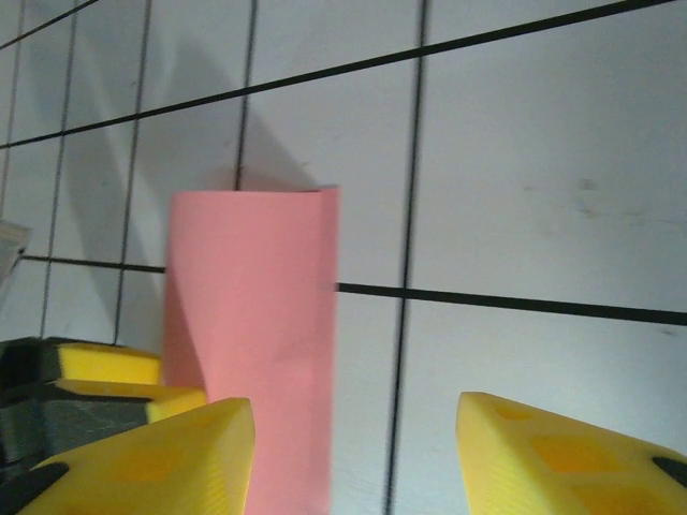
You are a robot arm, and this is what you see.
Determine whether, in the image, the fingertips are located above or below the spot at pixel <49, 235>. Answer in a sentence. In the image, the fingertips are below the spot at pixel <49, 235>.
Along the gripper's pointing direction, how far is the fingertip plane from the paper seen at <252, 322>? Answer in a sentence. The paper seen at <252, 322> is 10.6 cm ahead.
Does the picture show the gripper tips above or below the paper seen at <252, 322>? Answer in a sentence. In the picture, the gripper tips are below the paper seen at <252, 322>.
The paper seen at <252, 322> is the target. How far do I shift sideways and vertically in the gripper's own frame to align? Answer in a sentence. You'd move 4.7 cm left and 4.8 cm down.
